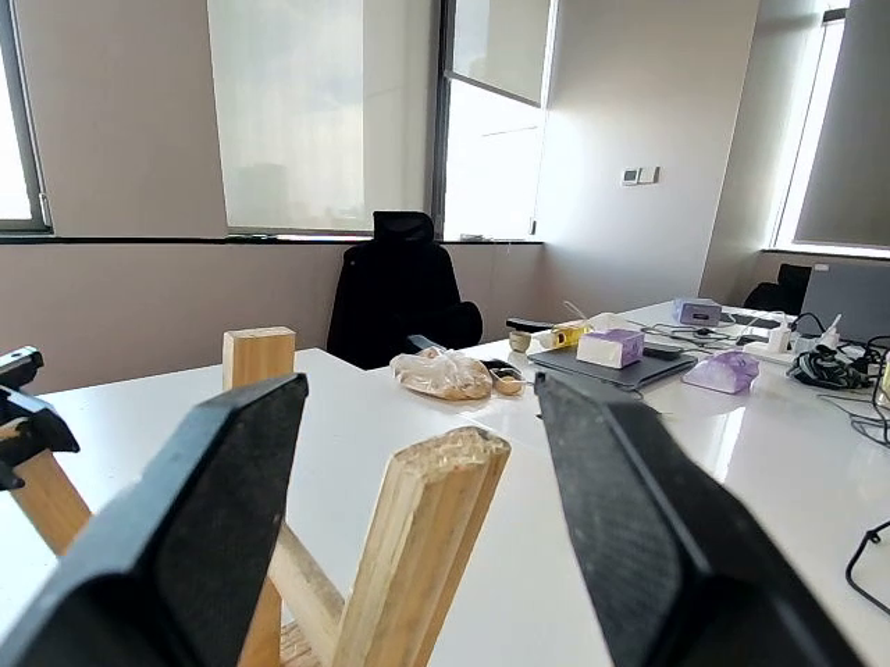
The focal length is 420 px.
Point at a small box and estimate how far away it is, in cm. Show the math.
Location: (613, 348)
Opposite edges: (577, 348), (643, 348)
Apparent size = 643 − 577 = 66 px
Actual size ≈ 13.6 cm
Depth = focal length × actual size ÷ apparent size = 420 × 13.6 ÷ 66 = 86.5 cm
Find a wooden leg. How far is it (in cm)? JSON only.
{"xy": [440, 482], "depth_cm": 11.4}
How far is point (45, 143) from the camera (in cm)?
107.2
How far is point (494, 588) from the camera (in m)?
0.36
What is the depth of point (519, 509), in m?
0.46
